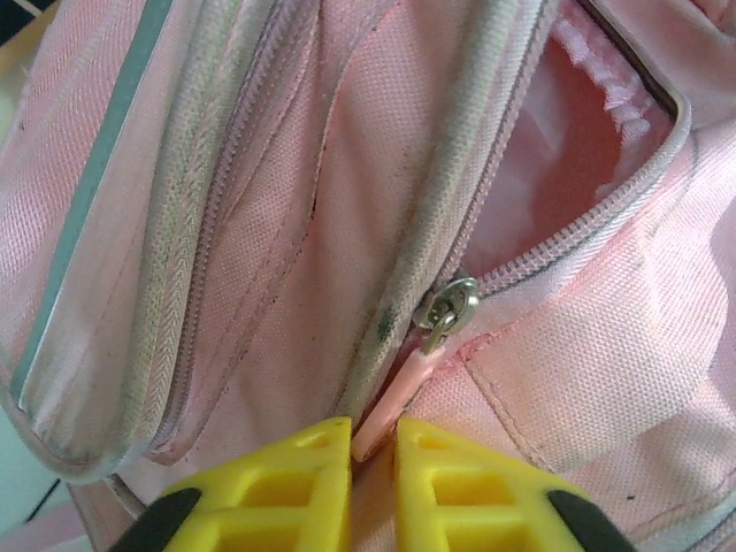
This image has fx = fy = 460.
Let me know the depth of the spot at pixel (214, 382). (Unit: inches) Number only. 4.7
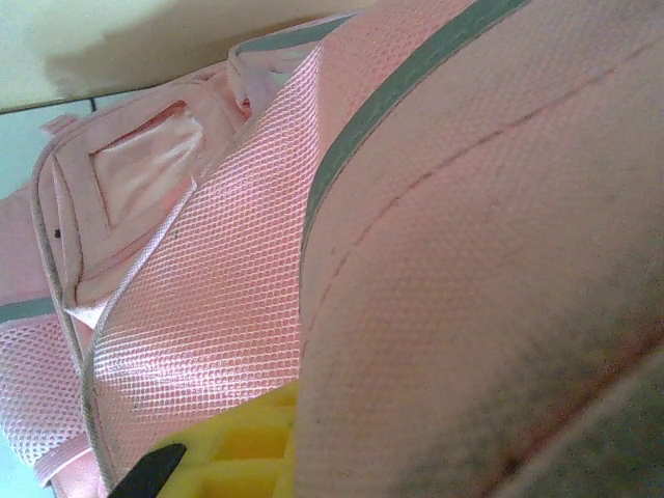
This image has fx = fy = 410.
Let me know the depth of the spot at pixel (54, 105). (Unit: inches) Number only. 12.8
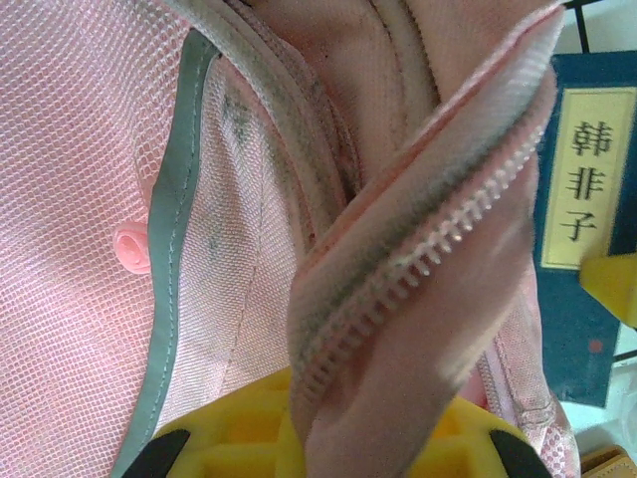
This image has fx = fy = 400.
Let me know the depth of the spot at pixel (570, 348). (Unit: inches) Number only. 8.3
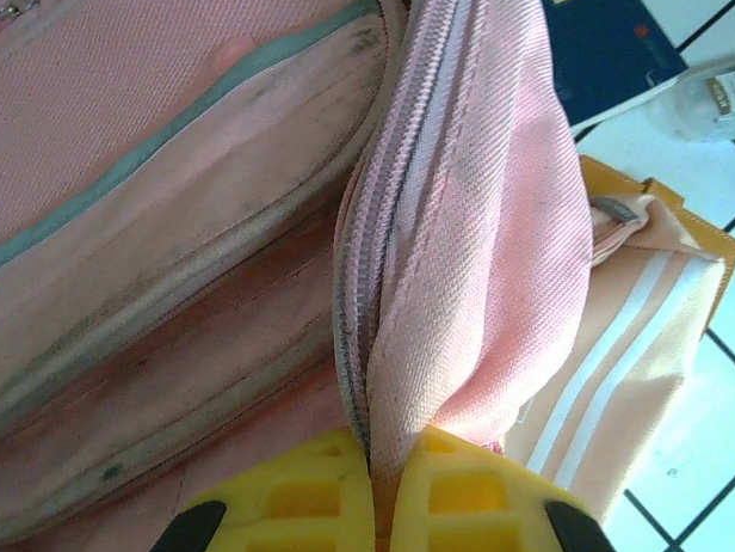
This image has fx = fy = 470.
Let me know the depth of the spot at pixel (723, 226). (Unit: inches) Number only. 11.0
